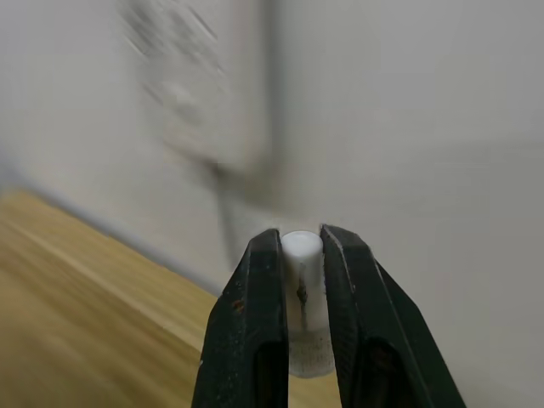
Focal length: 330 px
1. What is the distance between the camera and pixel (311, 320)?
~9.4 centimetres
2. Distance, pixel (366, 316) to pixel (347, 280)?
~1.0 centimetres
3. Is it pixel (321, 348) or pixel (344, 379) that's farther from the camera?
pixel (321, 348)
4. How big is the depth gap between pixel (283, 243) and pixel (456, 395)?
~3.7 centimetres
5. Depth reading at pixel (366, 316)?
~6.4 centimetres
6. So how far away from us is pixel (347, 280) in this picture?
~7.2 centimetres
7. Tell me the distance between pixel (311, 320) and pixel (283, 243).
~2.3 centimetres
